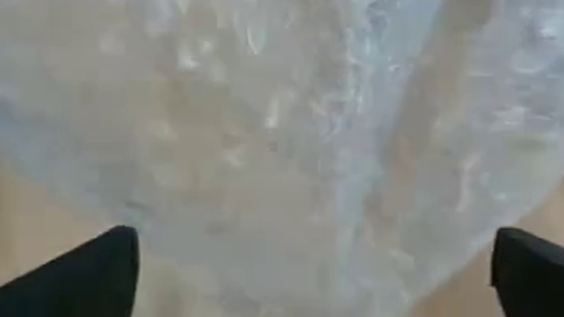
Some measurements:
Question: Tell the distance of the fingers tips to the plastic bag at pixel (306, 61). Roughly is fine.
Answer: approximately 6 cm

